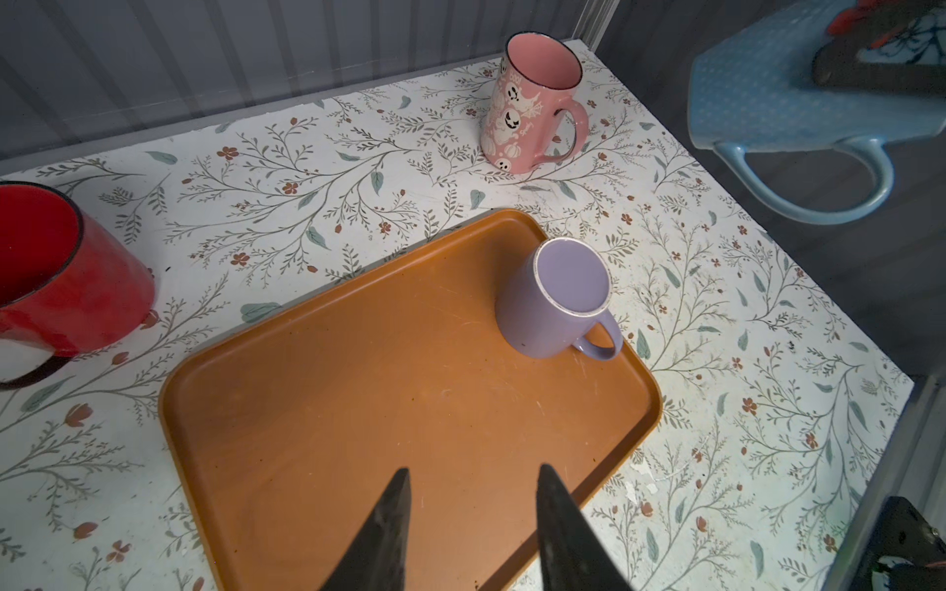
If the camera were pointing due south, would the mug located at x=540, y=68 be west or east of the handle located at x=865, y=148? east
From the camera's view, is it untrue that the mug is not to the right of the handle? no
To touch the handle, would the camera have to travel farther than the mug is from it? no
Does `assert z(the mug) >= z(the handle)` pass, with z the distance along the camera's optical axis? yes
